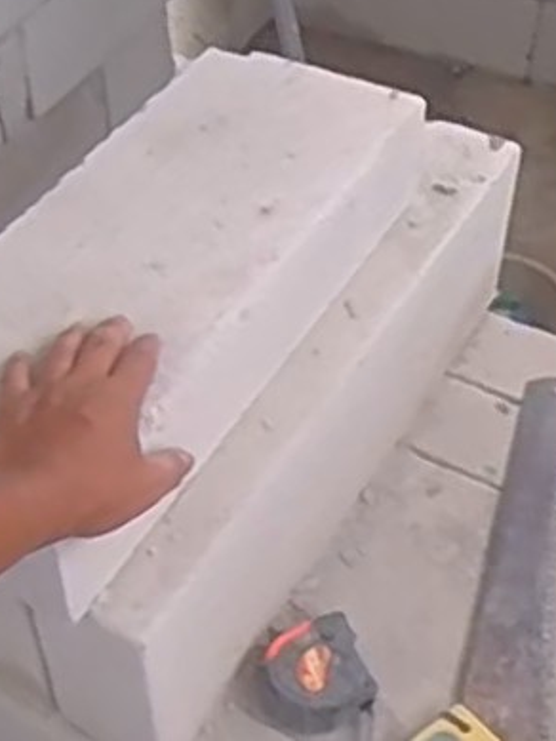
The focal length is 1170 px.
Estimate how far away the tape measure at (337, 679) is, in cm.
90.2
